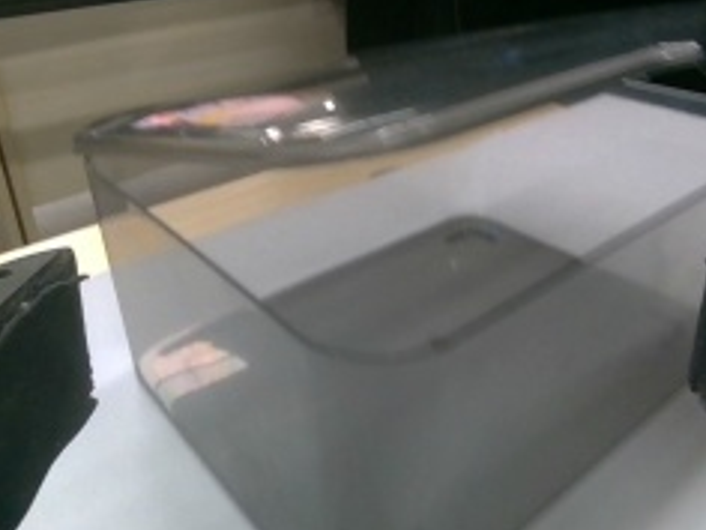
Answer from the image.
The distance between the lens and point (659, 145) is two hundred ninety-five millimetres.
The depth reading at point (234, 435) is one hundred ninety-five millimetres.
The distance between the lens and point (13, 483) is seventy-three millimetres.
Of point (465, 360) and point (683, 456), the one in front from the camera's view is point (465, 360).
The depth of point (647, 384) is two hundred thirty-one millimetres.
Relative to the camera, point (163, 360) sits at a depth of two hundred twenty-eight millimetres.
